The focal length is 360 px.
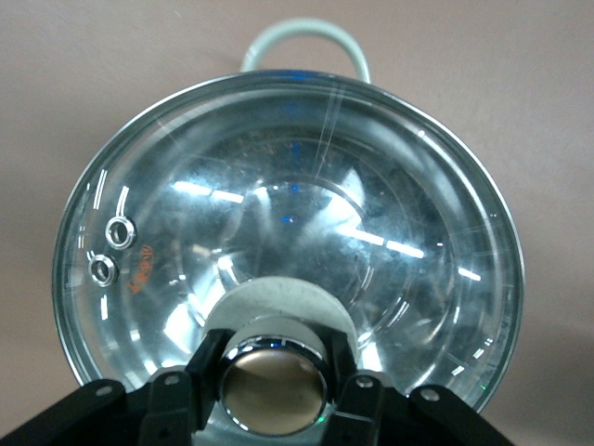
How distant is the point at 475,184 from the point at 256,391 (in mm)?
139

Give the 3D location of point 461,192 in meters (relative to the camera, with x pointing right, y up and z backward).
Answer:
(0.082, 0.017, -0.181)

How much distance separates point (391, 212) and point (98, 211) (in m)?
0.154

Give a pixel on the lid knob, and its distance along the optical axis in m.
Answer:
(273, 382), 0.129 m

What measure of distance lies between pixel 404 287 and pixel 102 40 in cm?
30.8

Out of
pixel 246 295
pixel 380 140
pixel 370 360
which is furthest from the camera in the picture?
pixel 370 360

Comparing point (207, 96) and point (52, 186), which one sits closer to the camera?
point (207, 96)

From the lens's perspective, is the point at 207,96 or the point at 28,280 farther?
the point at 28,280

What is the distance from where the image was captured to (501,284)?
0.186 m

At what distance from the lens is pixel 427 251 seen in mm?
196

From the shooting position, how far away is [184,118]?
0.179 metres

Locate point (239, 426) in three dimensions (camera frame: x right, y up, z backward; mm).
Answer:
(-23, -75, -134)

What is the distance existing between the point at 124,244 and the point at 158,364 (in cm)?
7.1

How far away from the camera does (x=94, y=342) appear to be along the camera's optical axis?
0.197 metres

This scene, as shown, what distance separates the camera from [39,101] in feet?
1.013

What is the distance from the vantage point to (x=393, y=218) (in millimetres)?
196

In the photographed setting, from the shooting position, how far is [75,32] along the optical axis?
0.296 metres

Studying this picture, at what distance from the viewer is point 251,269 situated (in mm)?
207
